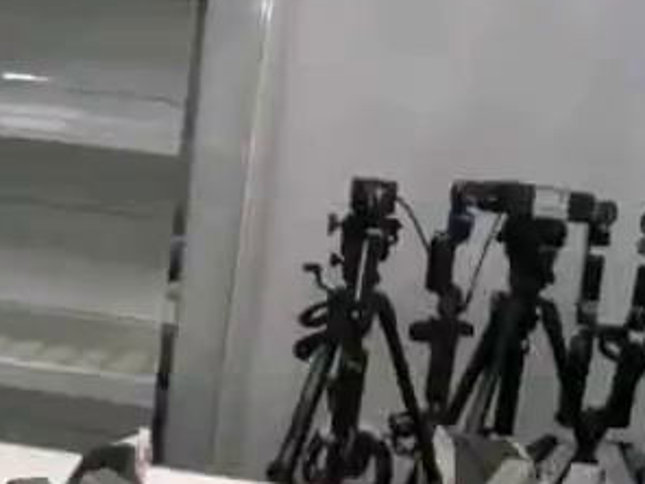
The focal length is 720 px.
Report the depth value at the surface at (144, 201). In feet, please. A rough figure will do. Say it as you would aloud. five feet
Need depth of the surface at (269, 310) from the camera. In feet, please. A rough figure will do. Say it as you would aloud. five feet
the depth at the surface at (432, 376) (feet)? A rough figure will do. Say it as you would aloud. four feet
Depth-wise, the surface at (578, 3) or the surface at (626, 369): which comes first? the surface at (626, 369)
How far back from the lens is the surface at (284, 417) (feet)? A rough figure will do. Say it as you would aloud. five feet
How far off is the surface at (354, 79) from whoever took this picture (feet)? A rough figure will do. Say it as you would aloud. five feet
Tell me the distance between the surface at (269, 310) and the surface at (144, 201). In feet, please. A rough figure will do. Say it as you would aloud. one foot
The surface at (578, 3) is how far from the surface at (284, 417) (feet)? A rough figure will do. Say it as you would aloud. three feet
